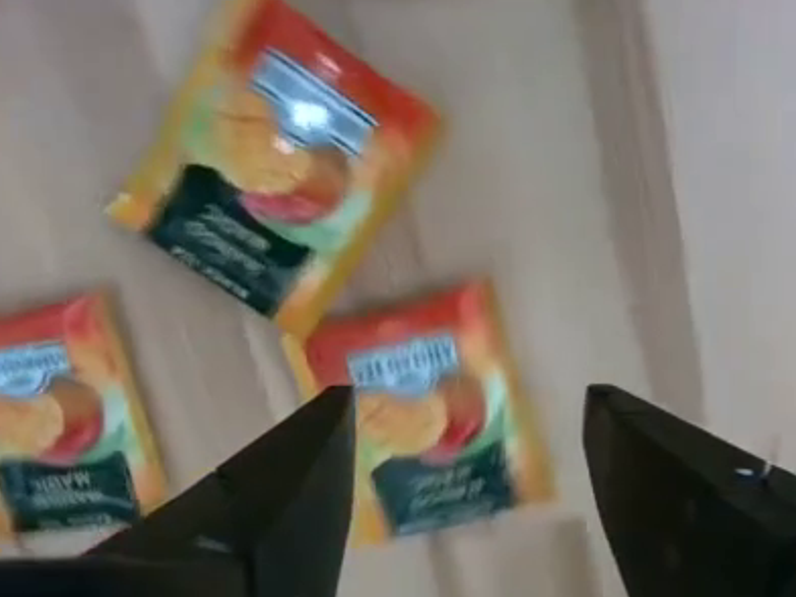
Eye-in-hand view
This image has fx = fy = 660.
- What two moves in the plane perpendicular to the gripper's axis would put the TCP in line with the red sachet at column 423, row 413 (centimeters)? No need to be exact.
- You'd move 1 cm left and 5 cm down.
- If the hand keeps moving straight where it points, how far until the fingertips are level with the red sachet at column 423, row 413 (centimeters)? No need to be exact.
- It's 8 cm.
